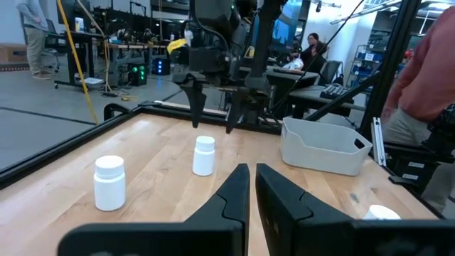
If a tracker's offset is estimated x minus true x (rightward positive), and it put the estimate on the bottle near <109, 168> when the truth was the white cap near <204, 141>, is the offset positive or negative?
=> negative
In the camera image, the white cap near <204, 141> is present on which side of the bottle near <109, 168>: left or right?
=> right
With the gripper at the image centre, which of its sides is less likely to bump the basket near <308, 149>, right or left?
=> left
